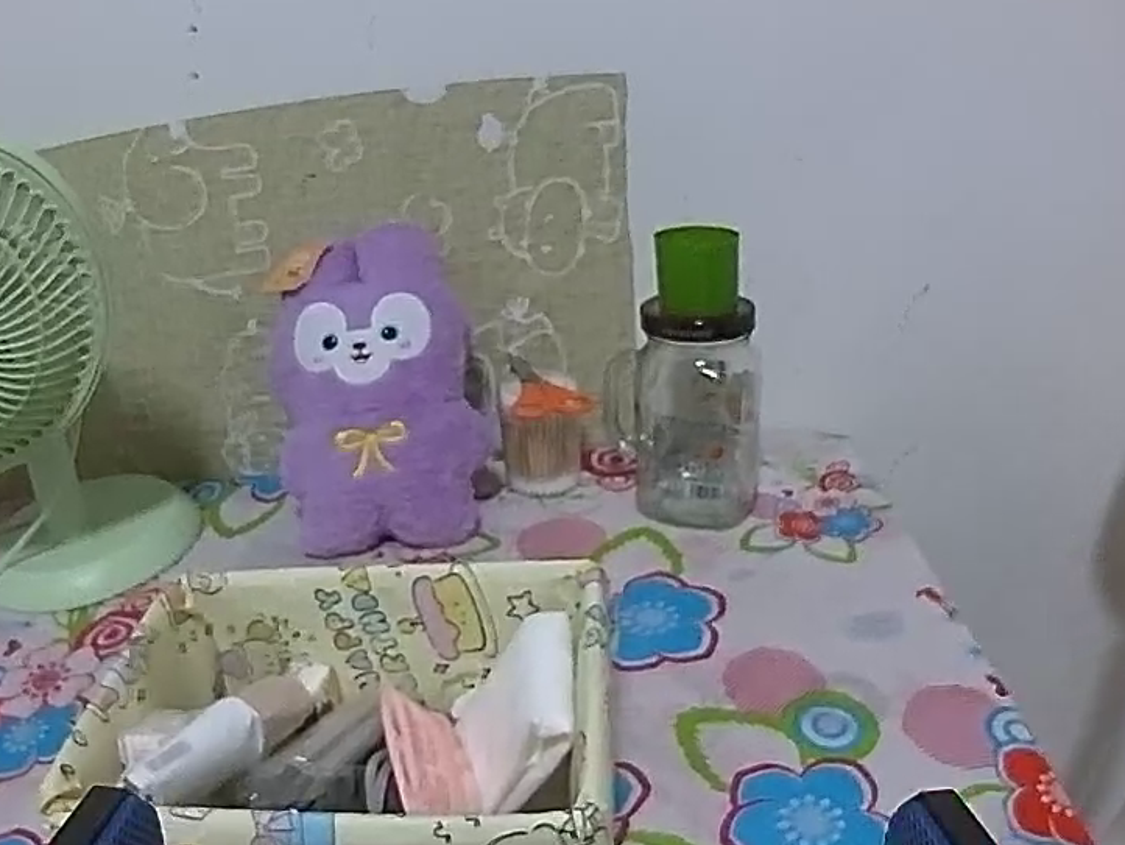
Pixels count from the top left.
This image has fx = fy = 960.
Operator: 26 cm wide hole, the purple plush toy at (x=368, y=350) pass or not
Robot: Yes
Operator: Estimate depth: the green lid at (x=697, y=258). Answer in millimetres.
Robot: 536 mm, roughly.
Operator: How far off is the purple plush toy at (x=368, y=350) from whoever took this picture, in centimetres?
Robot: Approximately 59.7 cm.
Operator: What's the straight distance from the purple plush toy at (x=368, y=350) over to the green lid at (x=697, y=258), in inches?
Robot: 8.4 in or so.
